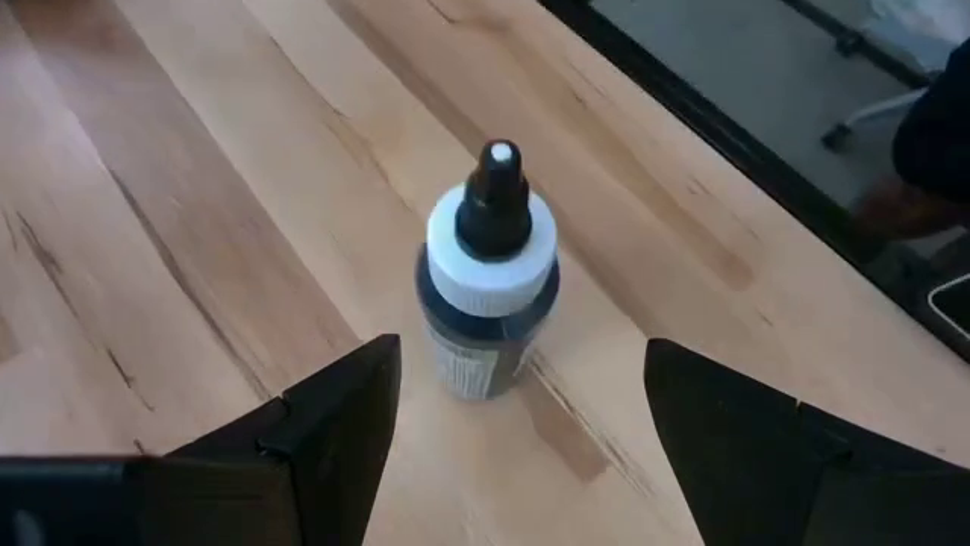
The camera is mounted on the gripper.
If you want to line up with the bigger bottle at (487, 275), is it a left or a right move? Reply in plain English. Relative to my fingers, the bigger bottle at (487, 275) is on my left.
